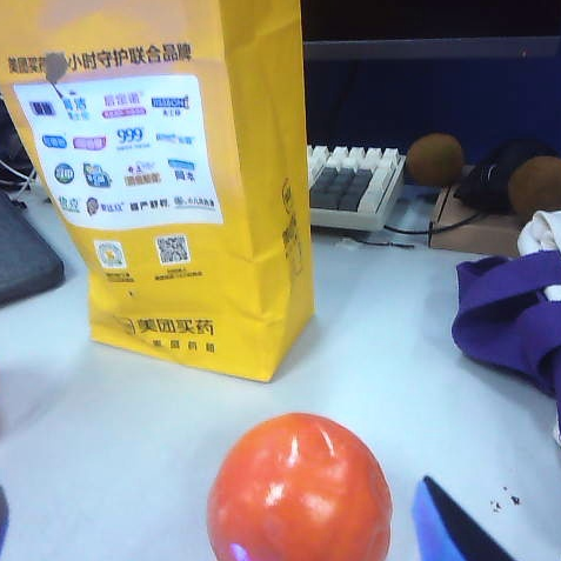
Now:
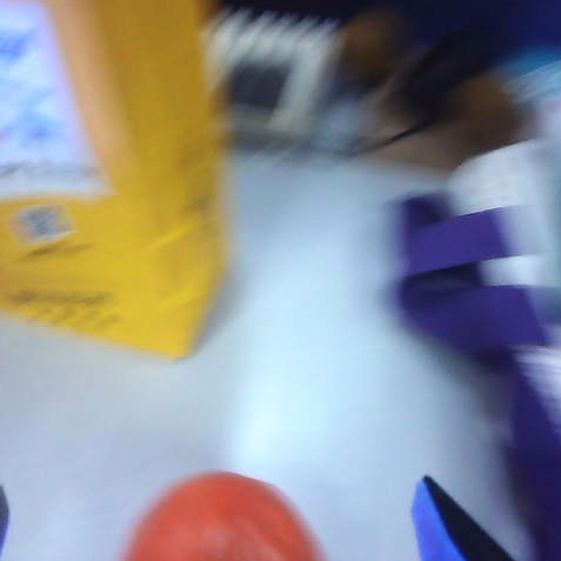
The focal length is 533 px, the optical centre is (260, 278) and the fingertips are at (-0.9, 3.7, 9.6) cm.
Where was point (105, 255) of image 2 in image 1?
[212, 281]
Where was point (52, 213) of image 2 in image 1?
[177, 242]
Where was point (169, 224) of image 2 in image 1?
[264, 245]
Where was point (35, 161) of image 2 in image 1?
[172, 196]
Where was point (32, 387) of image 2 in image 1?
[142, 401]
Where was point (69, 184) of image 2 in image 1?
[193, 214]
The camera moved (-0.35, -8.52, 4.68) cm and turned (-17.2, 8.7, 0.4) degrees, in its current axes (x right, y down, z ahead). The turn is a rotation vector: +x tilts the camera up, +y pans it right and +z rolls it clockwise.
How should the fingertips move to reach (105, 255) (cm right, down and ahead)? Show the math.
In image 1: (212, 281)
Lens distortion: small
With the camera's turn undone = (212, 281) rotated by (17.2, -8.7, -0.4) degrees = (123, 114)
Parallax in y = 114 - 255 = -141 px
Pixels from centre = 114 - 278 = -164 px
Depth = (focal length × move down - pixels from centre × move ahead) / parallax = (533 × (-8.52) - (-164) × 4.68) / (-141) = (-4541.16 - (-767.52)) / (-141) = -3773.64 / (-141) = 26.8 cm
Right of the camera = (x - centre x) × depth / focal length = (105 - 260) × 26.8 / 533 = -7.8 cm
Down from the camera = (y - centre y) × depth / focal length = (255 - 278) × 26.8 / 533 = -1.2 cm
Offset = (right, down, depth) - fingertips = (-7.8, -1.2, 26.8) - (-0.9, 3.7, 9.6) = (-6.9, -4.9, 17.2) cm
Between the fingers? no
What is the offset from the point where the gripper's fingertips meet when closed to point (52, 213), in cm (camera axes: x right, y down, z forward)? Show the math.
In image 1: (177, 242)
Lens distortion: small
With the camera's turn undone = (177, 242) rotated by (17.2, -8.7, -0.4) degrees = (81, 69)
Parallax in y = 69 - 213 = -144 px
Pixels from centre = 69 - 278 = -209 px
Depth = (focal length × move down - pixels from centre × move ahead) / parallax = (533 × (-8.52) - (-209) × 4.68) / (-144) = (-4541.16 - (-978.12)) / (-144) = -3563.04 / (-144) = 24.7 cm
Right of the camera = (x - centre x) × depth / focal length = (52 - 260) × 24.7 / 533 = -9.6 cm
Down from the camera = (y - centre y) × depth / focal length = (213 - 278) × 24.7 / 533 = -3.0 cm
Offset = (right, down, depth) - fingertips = (-9.6, -3.0, 24.7) - (-0.9, 3.7, 9.6) = (-8.7, -6.7, 15.1) cm
Between the fingers? no
